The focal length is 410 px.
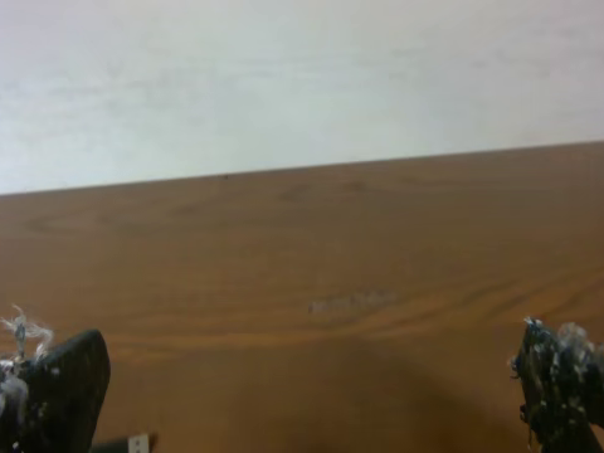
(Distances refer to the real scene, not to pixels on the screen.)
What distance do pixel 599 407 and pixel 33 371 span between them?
10.0 centimetres

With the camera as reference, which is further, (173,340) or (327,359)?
(173,340)

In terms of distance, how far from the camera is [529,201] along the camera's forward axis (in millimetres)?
486

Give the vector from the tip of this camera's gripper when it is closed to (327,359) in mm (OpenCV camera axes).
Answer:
(19, 65, 213)

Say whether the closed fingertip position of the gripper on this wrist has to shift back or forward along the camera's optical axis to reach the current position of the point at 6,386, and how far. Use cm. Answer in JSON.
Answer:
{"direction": "back", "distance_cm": 2.6}

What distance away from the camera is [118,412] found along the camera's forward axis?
281 millimetres

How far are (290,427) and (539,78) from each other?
57.4cm

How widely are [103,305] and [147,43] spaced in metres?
0.331

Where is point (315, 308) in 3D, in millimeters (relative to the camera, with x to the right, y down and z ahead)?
(12, 72, 356)

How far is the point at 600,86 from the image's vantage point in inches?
22.90

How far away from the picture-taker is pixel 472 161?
599 millimetres

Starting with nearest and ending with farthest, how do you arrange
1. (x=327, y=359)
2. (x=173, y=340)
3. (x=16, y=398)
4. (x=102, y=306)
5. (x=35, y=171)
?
(x=16, y=398) < (x=327, y=359) < (x=173, y=340) < (x=102, y=306) < (x=35, y=171)

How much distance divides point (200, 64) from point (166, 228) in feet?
0.714

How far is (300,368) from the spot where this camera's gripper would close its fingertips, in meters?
0.219

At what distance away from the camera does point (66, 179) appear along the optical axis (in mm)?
595

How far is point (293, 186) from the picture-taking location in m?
0.567

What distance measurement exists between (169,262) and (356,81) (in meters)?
0.343

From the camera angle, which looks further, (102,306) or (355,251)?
(355,251)

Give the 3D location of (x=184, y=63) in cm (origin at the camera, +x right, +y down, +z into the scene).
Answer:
(-15.2, -21.1, 52.6)

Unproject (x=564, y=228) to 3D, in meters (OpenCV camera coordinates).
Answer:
(0.281, 0.002, 0.432)

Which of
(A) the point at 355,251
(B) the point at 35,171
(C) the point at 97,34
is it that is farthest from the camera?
(B) the point at 35,171

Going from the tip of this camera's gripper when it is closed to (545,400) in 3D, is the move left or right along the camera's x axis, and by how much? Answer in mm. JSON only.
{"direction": "right", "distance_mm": 50}

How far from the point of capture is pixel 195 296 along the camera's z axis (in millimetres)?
381

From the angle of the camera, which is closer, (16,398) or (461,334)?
(16,398)

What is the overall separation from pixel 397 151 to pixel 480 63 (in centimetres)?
16.2

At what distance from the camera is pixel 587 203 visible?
18.61 inches

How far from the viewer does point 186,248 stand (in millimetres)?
453
